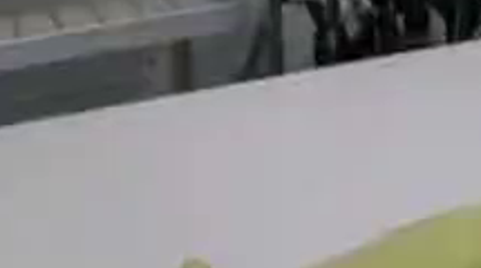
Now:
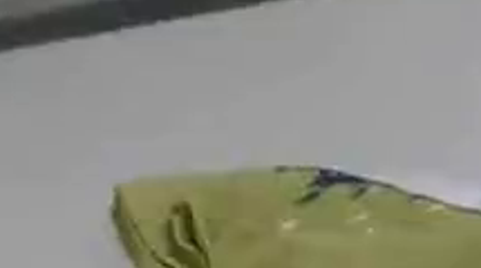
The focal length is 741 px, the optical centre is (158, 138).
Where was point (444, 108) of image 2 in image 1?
[250, 252]
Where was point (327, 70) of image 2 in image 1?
[129, 201]
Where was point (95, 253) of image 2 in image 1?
out of view
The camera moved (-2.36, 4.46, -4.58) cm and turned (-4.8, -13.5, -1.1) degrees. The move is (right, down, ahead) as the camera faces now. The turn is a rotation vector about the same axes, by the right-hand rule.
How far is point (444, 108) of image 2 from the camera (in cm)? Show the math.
Match in image 1: (250, 252)
Lens distortion: small
Corrected for the turn = (250, 252) rotated by (4.8, 13.5, 1.1) degrees = (433, 197)
Parallax in y = 197 - 108 = 89 px
Pixels from centre = 197 - 138 = 59 px
Depth = (focal length · move down - pixels from centre · move ahead) / parallax = (741 · 4.46 - 59 · (-4.58)) / 89 = (3304.86 - (-270.22)) / 89 = 3575.08 / 89 = 40.2 cm
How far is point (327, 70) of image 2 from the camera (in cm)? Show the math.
Match in image 1: (129, 201)
Lens distortion: small
Corrected for the turn = (129, 201) rotated by (4.8, 13.5, 1.1) degrees = (305, 140)
Parallax in y = 140 - 70 = 70 px
Pixels from centre = 140 - 138 = 2 px
Depth = (focal length · move down - pixels from centre · move ahead) / parallax = (741 · 4.46 - 2 · (-4.58)) / 70 = (3304.86 - (-9.16)) / 70 = 3314.02 / 70 = 47.3 cm
